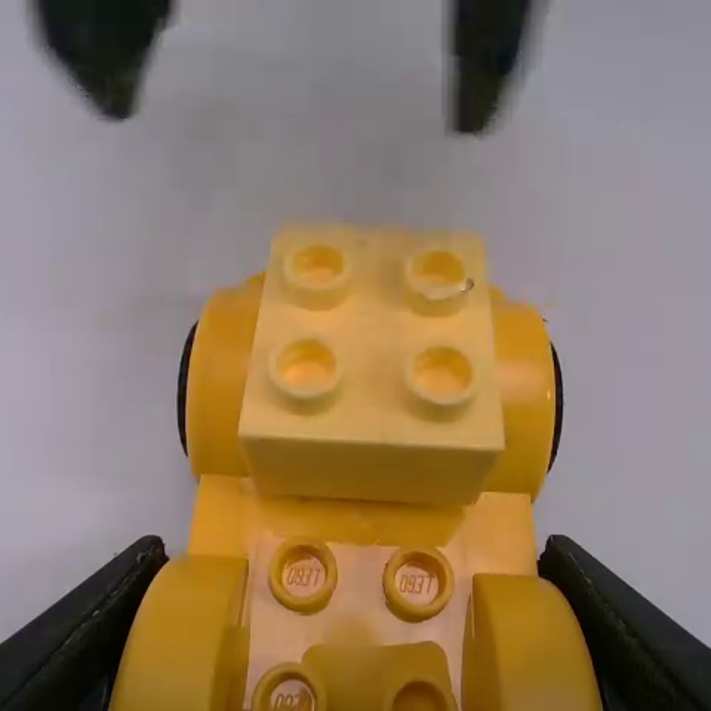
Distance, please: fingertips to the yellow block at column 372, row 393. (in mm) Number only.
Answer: 38
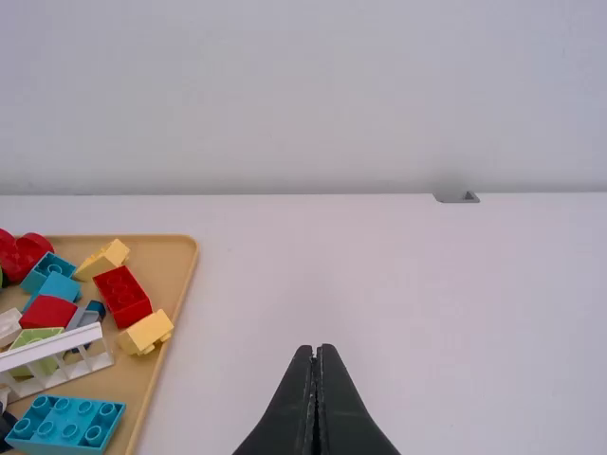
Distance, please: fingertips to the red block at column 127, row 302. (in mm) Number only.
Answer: 290
